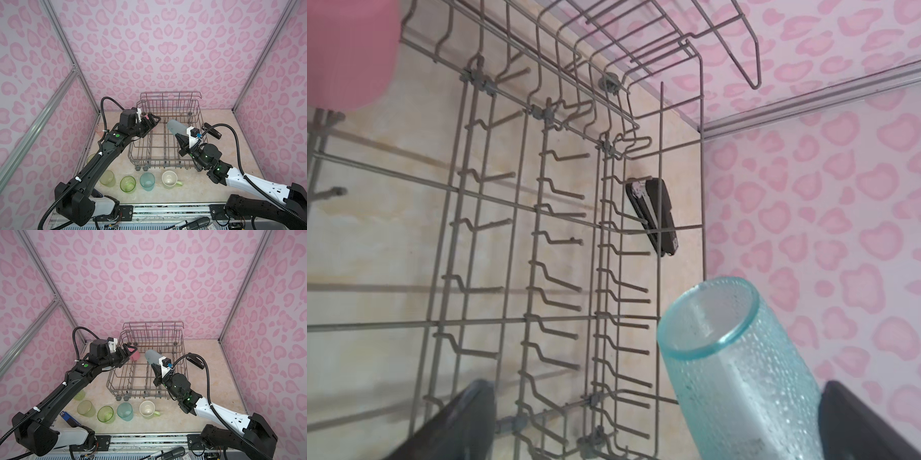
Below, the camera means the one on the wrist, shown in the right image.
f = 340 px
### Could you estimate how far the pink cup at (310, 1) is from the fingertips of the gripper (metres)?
0.228 m, roughly.

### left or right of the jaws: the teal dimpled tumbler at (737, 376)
Should be right.

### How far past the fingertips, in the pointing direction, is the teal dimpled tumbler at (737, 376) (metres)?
It's 0.041 m.

